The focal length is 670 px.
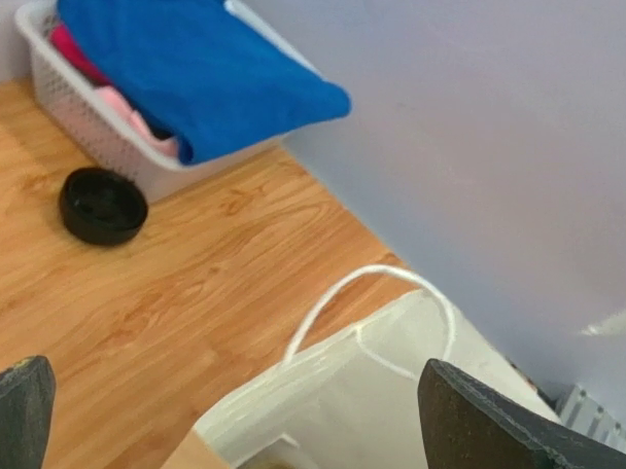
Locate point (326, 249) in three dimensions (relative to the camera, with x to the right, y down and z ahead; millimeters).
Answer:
(15, 20, 855)

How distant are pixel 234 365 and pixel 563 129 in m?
0.47

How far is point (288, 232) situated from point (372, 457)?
0.38m

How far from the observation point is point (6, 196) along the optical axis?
2.142ft

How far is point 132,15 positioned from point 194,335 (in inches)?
14.63

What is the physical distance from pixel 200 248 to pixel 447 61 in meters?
0.39

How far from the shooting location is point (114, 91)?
2.207ft

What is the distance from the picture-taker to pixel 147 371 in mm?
604

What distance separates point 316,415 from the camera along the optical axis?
52.0 cm

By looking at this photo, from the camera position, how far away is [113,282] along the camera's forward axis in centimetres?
65.3

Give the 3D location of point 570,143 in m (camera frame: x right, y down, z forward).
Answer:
(0.295, -0.103, 0.823)

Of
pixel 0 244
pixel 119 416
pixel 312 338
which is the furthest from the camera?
pixel 312 338

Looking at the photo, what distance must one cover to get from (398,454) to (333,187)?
1.867ft

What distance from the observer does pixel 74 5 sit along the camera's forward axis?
0.71 m

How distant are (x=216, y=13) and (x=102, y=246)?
36.6 cm

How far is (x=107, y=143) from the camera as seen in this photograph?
0.70m

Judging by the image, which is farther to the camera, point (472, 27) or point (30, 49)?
point (472, 27)

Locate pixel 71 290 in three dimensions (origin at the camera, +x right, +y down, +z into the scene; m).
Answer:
(-0.232, 0.053, 0.619)

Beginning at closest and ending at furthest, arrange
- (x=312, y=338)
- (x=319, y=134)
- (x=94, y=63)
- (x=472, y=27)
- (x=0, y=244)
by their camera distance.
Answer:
1. (x=0, y=244)
2. (x=94, y=63)
3. (x=312, y=338)
4. (x=472, y=27)
5. (x=319, y=134)

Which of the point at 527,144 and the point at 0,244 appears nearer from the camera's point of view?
the point at 0,244

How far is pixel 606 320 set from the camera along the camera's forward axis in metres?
0.87

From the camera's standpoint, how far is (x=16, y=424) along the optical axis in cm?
11.6

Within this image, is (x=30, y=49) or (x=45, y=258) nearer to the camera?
(x=45, y=258)
